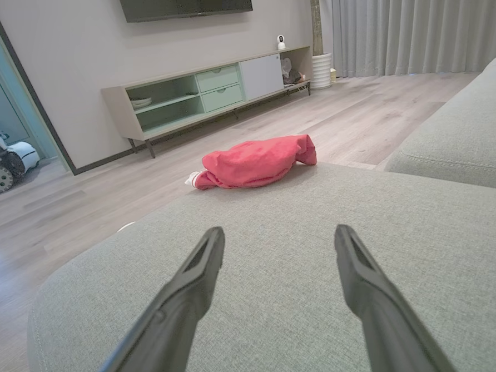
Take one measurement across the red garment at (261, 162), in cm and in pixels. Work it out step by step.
Actual span ≈ 18.9 cm
Edge pixels: (206, 169), (315, 156)
Span in pixels = √((315 - 206)² + (169 - 156)²) = 110 px
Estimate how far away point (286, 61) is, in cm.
284.8
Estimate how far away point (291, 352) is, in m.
0.197
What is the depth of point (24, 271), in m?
1.026
